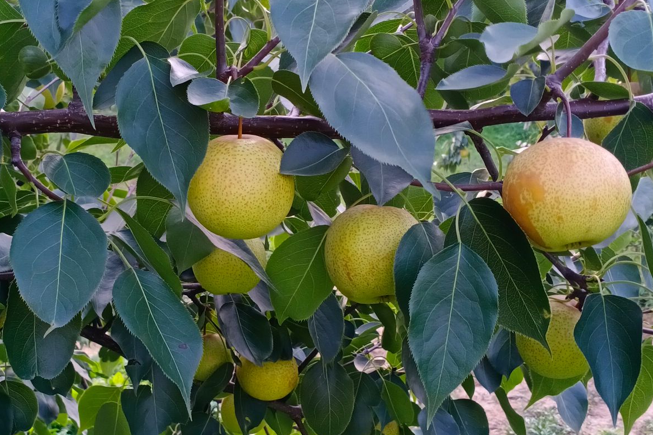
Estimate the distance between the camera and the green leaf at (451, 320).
685 millimetres
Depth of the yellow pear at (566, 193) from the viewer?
701 millimetres
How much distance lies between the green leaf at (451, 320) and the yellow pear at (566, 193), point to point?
110 millimetres
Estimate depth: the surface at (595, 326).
785 millimetres
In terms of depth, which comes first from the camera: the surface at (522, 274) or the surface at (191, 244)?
The surface at (522, 274)
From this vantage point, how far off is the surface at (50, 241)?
720 millimetres
